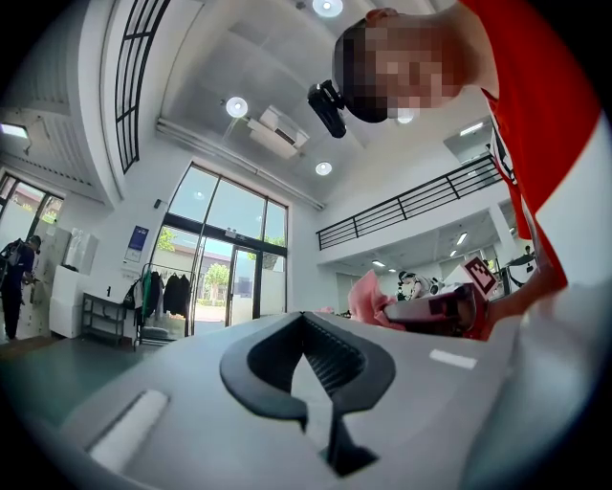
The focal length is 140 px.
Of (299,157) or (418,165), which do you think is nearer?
(418,165)

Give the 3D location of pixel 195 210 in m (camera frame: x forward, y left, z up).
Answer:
(3.142, 2.720, 0.814)

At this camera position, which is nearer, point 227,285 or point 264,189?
point 227,285

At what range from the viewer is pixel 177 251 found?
260.3cm

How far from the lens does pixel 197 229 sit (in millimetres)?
3024

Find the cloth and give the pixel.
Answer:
(364, 297)

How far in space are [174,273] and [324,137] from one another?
19.121 feet

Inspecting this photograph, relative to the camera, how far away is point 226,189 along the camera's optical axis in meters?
3.983

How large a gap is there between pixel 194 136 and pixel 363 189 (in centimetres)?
553.3

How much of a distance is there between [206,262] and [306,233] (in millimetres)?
3524

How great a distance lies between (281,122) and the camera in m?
3.240

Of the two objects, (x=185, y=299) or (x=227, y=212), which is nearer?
(x=185, y=299)

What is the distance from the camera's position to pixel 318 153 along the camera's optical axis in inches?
194.83

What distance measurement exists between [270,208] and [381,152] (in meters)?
4.694

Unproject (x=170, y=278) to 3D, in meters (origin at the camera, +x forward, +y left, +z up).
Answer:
(2.167, 2.538, -0.693)

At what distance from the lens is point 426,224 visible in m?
3.101

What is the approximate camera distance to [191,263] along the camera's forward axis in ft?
9.072

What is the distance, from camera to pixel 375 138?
4.648 metres
